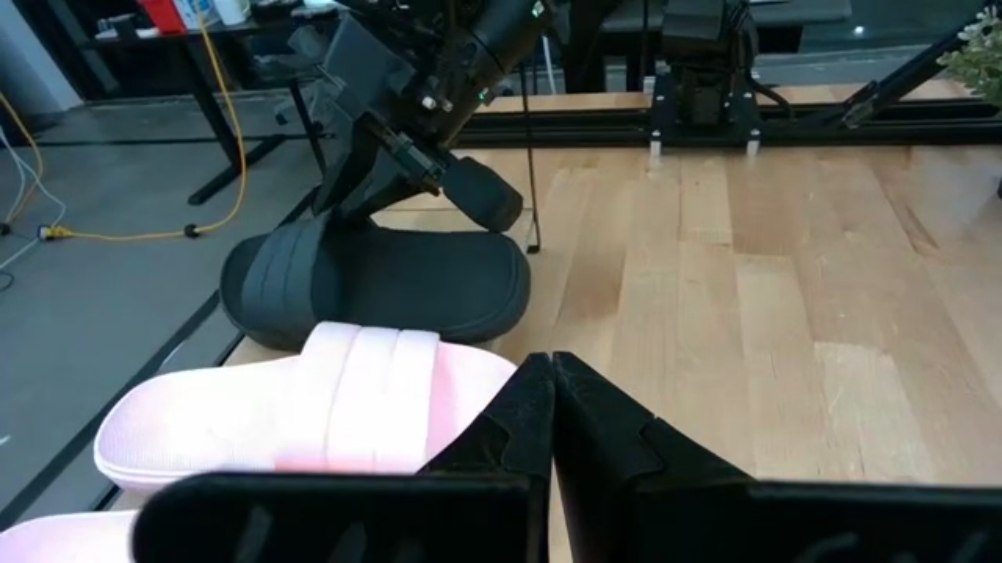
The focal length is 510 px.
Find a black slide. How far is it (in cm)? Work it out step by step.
Location: (370, 276)
Opposite edges: (220, 285), (529, 274)
Size in the image = √((529 − 220)² + (285 − 274)²) = 309 px
Physical size ≈ 23.8 cm
Depth = focal length × physical size ÷ size in the image = 510 × 23.8 ÷ 309 = 39.3 cm
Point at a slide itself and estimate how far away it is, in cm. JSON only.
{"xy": [356, 407], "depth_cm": 24.8}
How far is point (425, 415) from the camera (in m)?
0.249
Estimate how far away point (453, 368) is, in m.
0.298
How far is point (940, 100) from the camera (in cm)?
57.0
